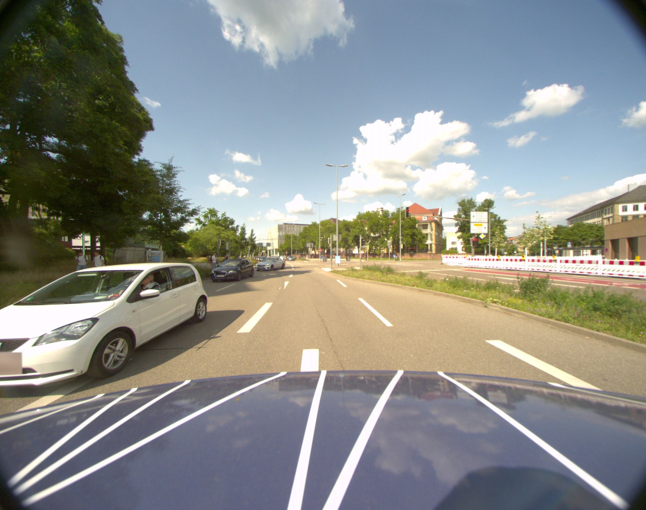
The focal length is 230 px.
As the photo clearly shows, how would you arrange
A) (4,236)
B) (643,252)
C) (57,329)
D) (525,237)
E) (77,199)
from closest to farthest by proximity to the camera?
(57,329) < (77,199) < (4,236) < (643,252) < (525,237)

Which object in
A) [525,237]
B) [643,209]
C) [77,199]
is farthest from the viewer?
[643,209]

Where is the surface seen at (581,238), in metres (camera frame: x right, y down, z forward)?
(89.51, -6.52, 79.03)

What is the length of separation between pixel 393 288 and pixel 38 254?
103 feet

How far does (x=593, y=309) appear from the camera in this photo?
489 centimetres

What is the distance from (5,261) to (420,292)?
1201 inches

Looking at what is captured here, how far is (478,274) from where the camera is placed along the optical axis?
1653cm

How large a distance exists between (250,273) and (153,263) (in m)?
13.4

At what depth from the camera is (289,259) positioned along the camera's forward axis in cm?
6362

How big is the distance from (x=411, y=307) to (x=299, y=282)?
798 cm

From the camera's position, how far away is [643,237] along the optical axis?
20.5m

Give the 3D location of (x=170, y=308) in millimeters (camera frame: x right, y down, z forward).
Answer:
(-2930, 972, 4322)

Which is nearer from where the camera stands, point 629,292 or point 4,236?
point 629,292

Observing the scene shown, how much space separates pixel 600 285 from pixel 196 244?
5134 centimetres

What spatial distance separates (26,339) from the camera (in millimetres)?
2631

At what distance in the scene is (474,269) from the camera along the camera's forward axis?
804 inches

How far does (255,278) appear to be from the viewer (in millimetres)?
16935

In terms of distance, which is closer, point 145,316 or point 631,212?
point 145,316

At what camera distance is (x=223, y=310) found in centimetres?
719

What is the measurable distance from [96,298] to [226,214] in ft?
226

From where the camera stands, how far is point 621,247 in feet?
76.1

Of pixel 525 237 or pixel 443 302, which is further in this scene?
pixel 525 237

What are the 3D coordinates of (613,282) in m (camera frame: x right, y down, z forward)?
(14.87, 1.28, 11.64)
